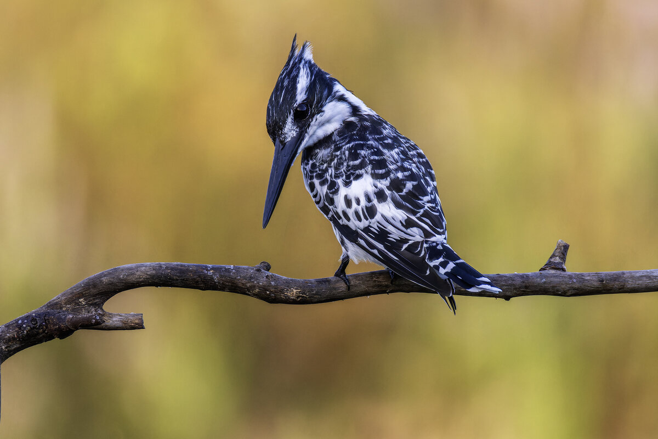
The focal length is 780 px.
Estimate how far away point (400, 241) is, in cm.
44.9
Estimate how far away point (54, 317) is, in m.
0.408
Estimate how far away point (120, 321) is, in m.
0.407
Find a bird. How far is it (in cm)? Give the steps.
Location: (361, 180)
Endpoints: (278, 78), (456, 309)
Size in pixels = √((456 - 278)² + (309 - 78)²) = 292 px
Physical size ≈ 17.5 cm
Distance = focal length × physical size / size in pixels = 780 × 17.5 / 292 = 46.7 cm
